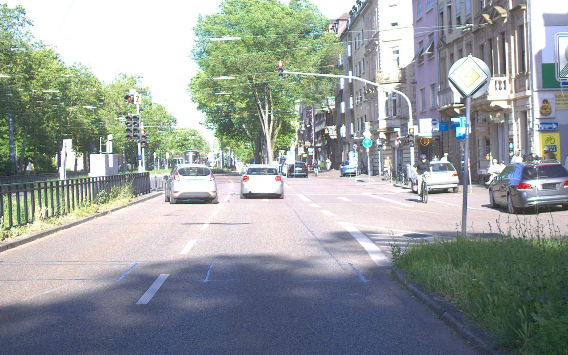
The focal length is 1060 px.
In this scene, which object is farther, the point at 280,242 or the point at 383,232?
the point at 383,232

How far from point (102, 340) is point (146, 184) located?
34021mm

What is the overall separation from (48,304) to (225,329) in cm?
252

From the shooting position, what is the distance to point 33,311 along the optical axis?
10.5m

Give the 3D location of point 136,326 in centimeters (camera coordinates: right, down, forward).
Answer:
(-132, 133, 951)

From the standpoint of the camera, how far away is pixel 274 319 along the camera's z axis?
32.6ft

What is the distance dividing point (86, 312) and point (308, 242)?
912 cm

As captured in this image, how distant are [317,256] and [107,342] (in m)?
8.08

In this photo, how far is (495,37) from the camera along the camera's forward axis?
166ft

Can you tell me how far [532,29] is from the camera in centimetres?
4550

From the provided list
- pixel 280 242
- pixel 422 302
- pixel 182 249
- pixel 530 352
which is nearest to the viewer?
pixel 530 352

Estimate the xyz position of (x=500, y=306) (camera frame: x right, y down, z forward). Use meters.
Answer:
(1.80, 1.06, 8.79)

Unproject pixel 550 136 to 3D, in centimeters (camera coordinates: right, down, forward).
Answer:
(1092, -167, 4340)

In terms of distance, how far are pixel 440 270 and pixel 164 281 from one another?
11.2ft

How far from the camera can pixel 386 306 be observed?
11.0 m

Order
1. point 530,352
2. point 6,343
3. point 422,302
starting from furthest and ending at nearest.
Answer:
point 422,302, point 6,343, point 530,352

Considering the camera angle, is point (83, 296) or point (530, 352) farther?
point (83, 296)

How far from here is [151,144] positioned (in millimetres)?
52354

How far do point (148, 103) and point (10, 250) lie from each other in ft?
94.8

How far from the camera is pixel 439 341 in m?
8.89

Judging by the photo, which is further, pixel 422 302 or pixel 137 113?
pixel 137 113

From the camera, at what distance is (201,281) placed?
13.2 m

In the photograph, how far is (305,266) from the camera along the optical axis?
49.4 ft
